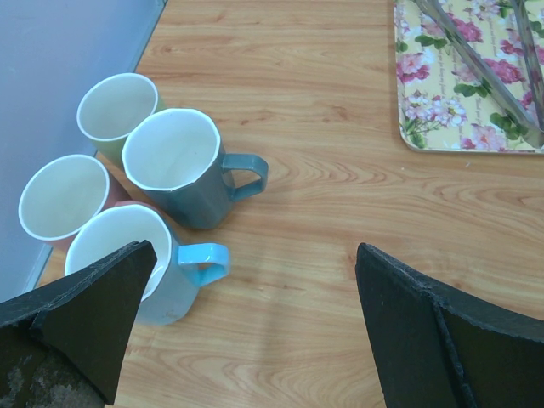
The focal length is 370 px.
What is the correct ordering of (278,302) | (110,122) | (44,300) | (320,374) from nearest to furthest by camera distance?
(44,300), (320,374), (278,302), (110,122)

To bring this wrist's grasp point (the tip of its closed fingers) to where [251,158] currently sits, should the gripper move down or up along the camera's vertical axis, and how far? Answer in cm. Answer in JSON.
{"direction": "up", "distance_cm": 5.6}

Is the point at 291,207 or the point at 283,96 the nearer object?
the point at 291,207

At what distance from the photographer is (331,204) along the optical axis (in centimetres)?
38.2

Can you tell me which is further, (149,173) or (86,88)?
(86,88)

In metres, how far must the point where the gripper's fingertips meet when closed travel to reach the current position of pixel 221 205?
0.196

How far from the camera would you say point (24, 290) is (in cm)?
42.1

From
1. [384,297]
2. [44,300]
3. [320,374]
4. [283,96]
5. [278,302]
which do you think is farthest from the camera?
[283,96]

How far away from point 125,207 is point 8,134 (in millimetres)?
215

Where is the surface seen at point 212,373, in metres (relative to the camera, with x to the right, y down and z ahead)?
(-0.053, 0.151, 0.322)

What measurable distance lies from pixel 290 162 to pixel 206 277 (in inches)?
6.46

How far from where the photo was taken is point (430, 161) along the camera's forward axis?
39.1 cm

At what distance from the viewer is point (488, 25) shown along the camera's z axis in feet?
1.495

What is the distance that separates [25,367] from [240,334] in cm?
28.3

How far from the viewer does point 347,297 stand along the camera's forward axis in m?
0.339

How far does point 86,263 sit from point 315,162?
248 millimetres

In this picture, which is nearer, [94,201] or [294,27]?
[94,201]

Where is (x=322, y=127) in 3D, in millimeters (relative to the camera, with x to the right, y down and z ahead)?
(57, -87, 425)

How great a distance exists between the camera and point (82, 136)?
0.485 m

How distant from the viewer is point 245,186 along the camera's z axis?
1.117ft

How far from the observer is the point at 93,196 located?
13.55 inches

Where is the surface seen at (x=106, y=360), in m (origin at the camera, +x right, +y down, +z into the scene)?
(-0.049, 0.047, 0.106)

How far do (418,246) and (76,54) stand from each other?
0.466m

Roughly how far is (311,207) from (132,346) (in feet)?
0.727

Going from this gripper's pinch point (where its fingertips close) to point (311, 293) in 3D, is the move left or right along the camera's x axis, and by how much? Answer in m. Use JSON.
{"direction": "right", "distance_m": 0.046}

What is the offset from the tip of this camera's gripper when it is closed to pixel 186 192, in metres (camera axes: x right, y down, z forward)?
(-0.059, -0.028, 0.139)

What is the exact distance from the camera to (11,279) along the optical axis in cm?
40.5
